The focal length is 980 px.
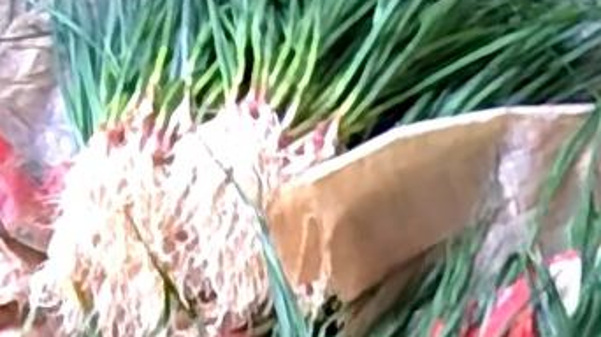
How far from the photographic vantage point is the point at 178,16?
105.0cm

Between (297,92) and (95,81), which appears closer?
(297,92)

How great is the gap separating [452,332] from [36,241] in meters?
0.432

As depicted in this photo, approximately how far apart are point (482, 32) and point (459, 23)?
0.98 inches

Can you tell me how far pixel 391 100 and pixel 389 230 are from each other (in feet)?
0.458

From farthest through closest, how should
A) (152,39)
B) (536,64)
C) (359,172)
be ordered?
(152,39)
(536,64)
(359,172)

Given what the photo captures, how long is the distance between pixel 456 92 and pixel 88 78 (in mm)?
410

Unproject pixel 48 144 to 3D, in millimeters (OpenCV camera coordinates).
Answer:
(-273, -26, 1063)

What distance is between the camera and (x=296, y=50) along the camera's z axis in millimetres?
880

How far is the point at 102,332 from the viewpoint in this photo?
33.66 inches

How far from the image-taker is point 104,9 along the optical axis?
1.185 meters

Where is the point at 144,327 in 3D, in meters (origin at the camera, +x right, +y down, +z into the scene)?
(-0.130, 0.132, 0.825)

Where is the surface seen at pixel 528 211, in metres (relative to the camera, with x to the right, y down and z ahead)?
(0.184, 0.035, 0.797)

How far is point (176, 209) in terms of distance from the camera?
0.792 m

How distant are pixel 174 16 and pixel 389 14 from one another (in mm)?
252

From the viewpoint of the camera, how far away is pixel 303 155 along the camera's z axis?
788mm

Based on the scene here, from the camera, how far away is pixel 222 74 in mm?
896

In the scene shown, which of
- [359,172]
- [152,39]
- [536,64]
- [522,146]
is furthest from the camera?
[152,39]

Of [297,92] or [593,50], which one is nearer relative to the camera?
[297,92]

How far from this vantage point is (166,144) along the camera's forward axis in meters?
0.835

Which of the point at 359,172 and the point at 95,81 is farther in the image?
the point at 95,81

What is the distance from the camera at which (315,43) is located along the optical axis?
0.871 m

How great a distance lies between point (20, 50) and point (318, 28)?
0.418 meters
